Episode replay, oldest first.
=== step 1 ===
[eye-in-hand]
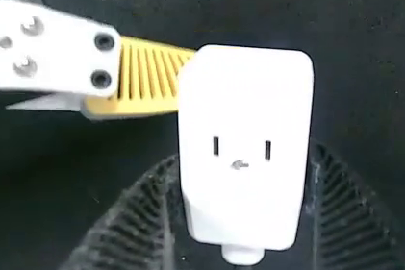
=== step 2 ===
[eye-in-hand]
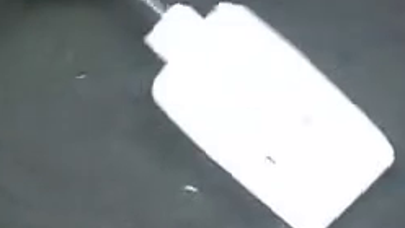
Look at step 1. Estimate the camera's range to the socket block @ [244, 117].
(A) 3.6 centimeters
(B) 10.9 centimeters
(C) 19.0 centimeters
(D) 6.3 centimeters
(B)
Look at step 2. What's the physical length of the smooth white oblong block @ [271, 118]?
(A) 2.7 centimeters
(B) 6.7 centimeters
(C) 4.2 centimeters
(B)
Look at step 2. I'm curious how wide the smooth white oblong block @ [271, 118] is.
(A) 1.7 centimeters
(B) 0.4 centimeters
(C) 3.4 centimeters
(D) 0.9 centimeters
(C)
